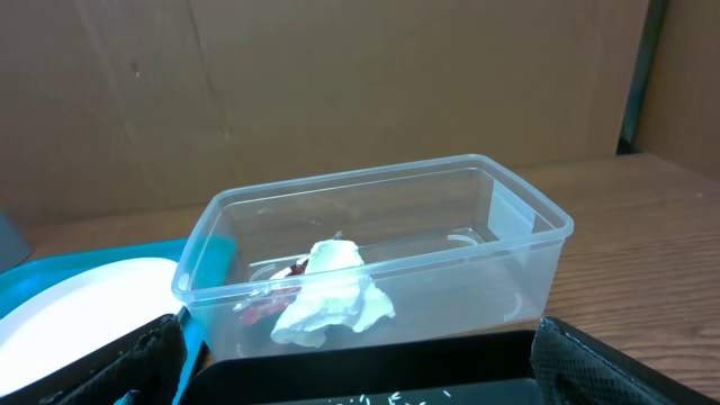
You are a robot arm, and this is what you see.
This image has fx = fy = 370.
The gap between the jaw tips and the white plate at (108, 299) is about 0.412 m.
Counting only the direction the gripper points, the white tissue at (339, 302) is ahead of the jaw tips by 0.156 m.
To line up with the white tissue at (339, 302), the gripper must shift left.
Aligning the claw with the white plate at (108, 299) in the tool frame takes 0.274 m left and 0.192 m down.
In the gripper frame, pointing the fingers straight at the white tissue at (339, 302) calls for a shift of 0.015 m left and 0.120 m down.
